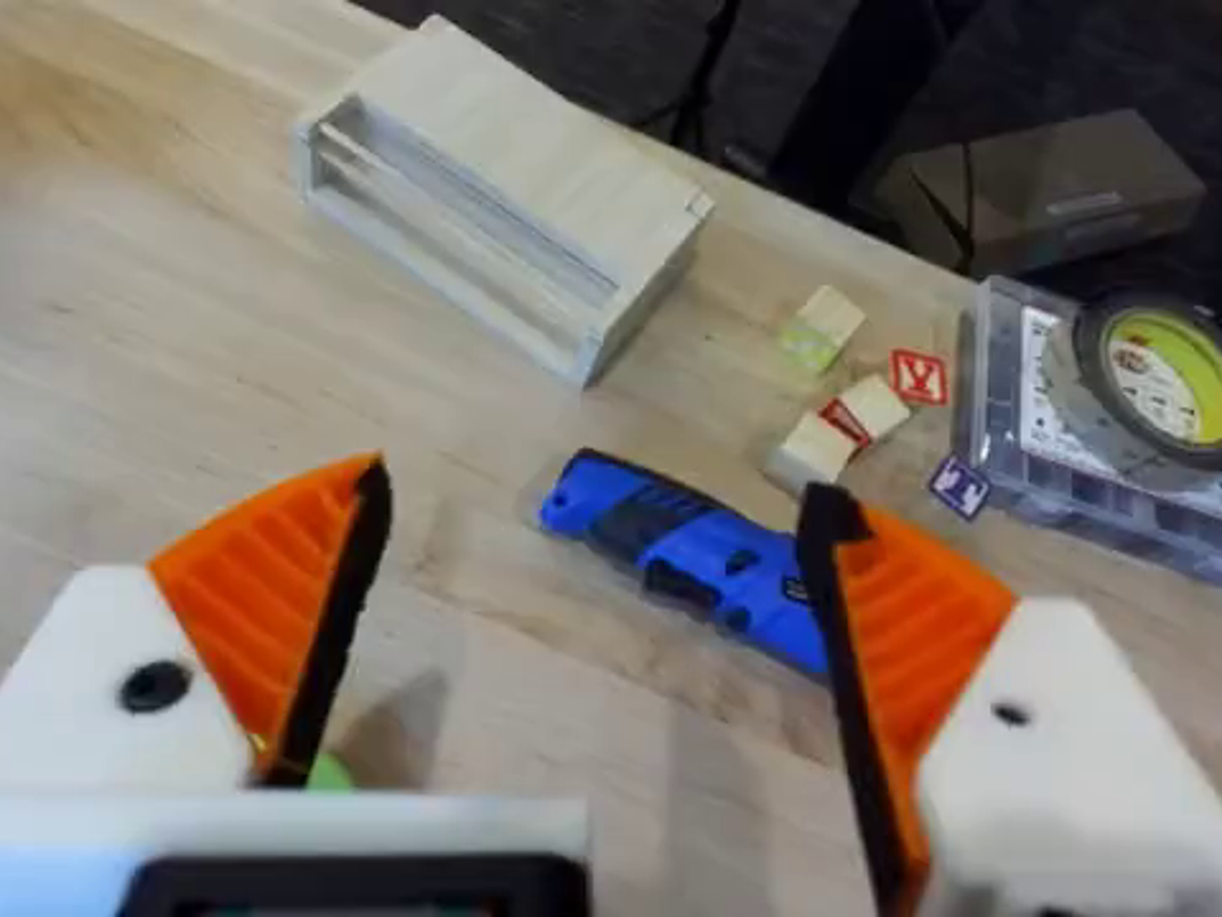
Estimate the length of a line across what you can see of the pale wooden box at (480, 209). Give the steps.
Actual span ≈ 12.0 cm
Edge pixels: (428, 284), (560, 96)
Apparent span = sqrt((560 - 428)^2 + (284 - 96)^2) = 230 px
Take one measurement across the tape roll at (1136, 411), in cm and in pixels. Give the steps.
Actual span ≈ 10.3 cm
Edge pixels: (1105, 298), (1204, 476)
Apparent span = sqrt((1204 - 1105)^2 + (476 - 298)^2) = 204 px
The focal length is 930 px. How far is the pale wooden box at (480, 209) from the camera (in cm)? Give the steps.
Depth = focal length * actual span / apparent span = 930 * 12.0 / 230 = 48.5 cm
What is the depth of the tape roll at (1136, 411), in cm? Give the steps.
Depth = focal length * actual span / apparent span = 930 * 10.3 / 204 = 47.0 cm
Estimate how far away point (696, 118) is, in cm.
164.3
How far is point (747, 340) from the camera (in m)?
0.51
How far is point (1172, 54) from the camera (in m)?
2.31
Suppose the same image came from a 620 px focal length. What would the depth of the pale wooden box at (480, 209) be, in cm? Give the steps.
Depth = focal length * actual span / apparent span = 620 * 12.0 / 230 = 32.3 cm
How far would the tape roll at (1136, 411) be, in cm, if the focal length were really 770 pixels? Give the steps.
Depth = focal length * actual span / apparent span = 770 * 10.3 / 204 = 38.9 cm
